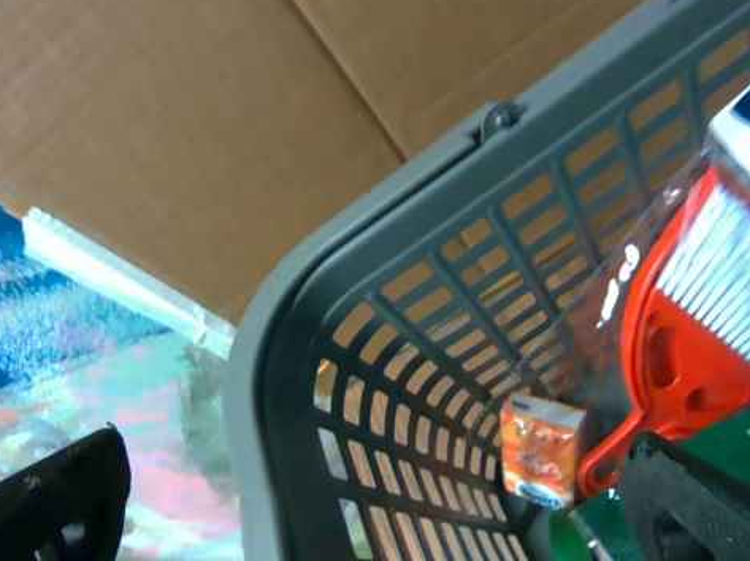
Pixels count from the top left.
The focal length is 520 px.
Q: Should a centred tool travel away from or towards the left side of the frame to grab the little orange box at (x=538, y=452)?
A: away from B: towards
A: A
Q: Which way, right or left, should you tell someone standing behind the camera and facing the same way to turn so the little orange box at (x=538, y=452) is straight ahead?
A: left B: right
A: B
